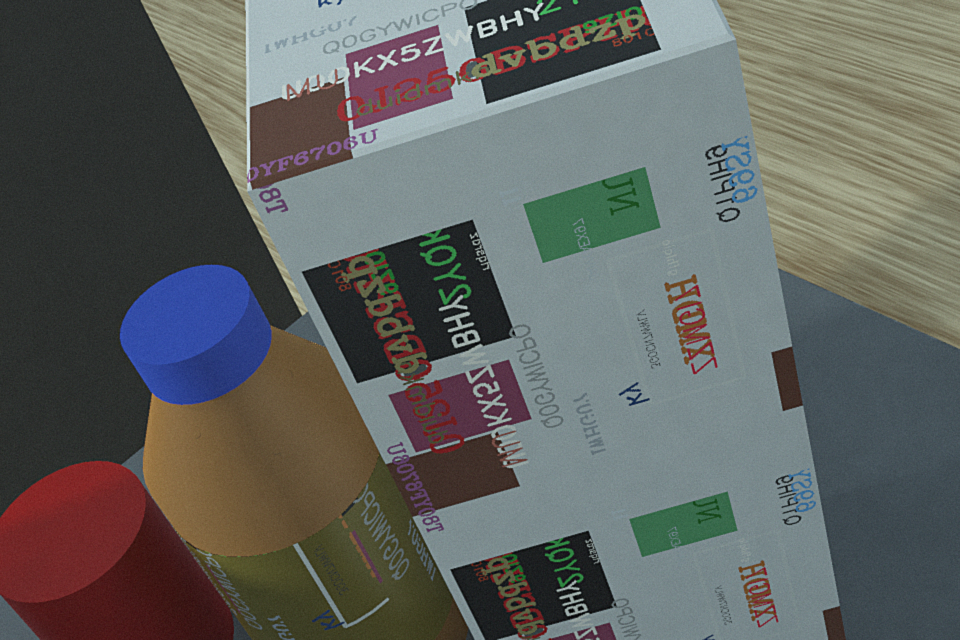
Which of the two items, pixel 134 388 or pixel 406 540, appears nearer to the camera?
pixel 406 540

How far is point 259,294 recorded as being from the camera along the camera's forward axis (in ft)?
2.94

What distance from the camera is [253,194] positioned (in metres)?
0.20

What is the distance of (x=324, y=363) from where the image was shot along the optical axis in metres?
0.33

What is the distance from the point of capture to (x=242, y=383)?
1.013 feet

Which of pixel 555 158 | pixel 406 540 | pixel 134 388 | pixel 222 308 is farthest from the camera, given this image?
pixel 134 388

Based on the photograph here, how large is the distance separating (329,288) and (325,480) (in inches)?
4.23

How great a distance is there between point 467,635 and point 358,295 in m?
0.19

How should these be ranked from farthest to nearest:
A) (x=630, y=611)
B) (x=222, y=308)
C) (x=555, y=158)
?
(x=222, y=308) → (x=630, y=611) → (x=555, y=158)

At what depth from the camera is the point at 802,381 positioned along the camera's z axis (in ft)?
1.36

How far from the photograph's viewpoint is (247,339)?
30.4 centimetres

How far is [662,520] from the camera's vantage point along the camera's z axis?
0.874 ft

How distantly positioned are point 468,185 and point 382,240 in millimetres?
16

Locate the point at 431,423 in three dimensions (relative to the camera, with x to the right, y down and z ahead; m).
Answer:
(-0.008, 0.018, 0.241)

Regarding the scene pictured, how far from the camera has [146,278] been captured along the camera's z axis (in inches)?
32.91

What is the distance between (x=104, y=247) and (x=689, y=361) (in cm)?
62.4

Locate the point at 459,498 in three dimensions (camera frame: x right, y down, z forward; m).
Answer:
(-0.004, 0.032, 0.255)

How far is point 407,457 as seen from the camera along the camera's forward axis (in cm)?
24.6

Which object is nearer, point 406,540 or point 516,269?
point 516,269

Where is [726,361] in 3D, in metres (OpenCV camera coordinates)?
(0.042, 0.007, 0.240)

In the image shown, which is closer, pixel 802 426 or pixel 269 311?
pixel 802 426

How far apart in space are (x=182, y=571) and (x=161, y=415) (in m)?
0.08

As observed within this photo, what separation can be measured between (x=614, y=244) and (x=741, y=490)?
0.221 feet
